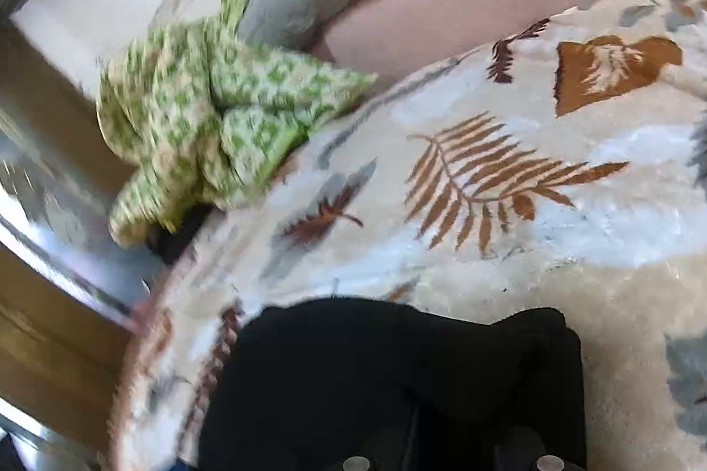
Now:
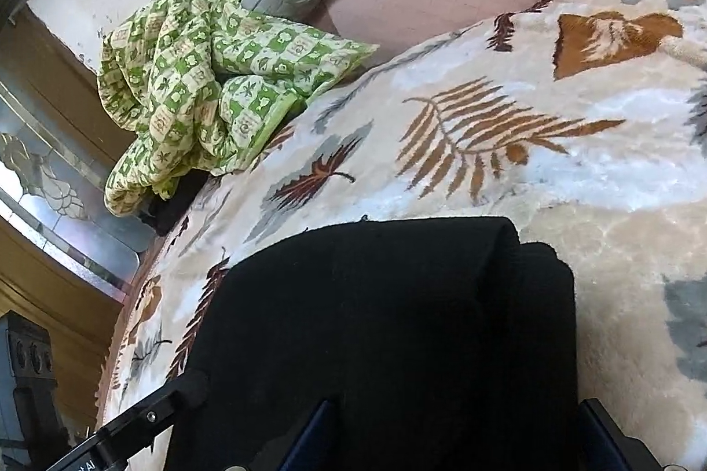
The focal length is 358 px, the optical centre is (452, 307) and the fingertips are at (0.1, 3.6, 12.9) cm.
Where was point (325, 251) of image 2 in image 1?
[352, 320]
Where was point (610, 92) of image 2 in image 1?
[613, 130]
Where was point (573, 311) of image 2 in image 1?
[581, 374]
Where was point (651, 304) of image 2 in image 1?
[653, 363]
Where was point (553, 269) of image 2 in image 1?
[563, 341]
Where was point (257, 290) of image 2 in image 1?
[281, 348]
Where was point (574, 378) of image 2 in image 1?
[580, 438]
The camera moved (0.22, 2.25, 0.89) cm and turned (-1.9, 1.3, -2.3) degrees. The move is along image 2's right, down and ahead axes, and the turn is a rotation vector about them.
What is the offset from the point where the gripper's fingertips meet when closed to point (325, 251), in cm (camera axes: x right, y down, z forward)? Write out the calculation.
Same point in image 1: (352, 320)
Lens distortion: small
Without the rotation = (352, 320) rotated by (1.9, -1.3, 2.3) degrees = (343, 304)
Parallax in y = 304 − 251 = 53 px
Pixels from centre = 304 − 307 = -3 px
Depth = (focal length × move down − pixels from centre × move ahead) ÷ parallax = (358 × 2.25 − (-3) × 0.89) ÷ 53 = (805.5 − (-2.67)) ÷ 53 = 808.17 ÷ 53 = 15.2 cm
Right of the camera ≈ -5.8 cm
Down from the camera ≈ -2.5 cm
From the fingertips = (right, down, depth) − fingertips = (-5.8, -2.5, 15.2) − (0.1, 3.6, 12.9) = (-5.9, -6.1, 2.3) cm
Would the fingertips close on that exact spot? no
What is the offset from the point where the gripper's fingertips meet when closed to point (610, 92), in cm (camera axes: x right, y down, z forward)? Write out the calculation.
Same point in image 1: (613, 130)
Lens distortion: too large to triangulate
Depth ≈ 18.5 cm
Right of the camera ≈ 10.2 cm
Down from the camera ≈ -13.9 cm
From the fingertips = (right, down, depth) − fingertips = (10.2, -13.9, 18.5) − (0.1, 3.6, 12.9) = (10.1, -17.5, 5.6) cm
Would the fingertips close on that exact spot? no
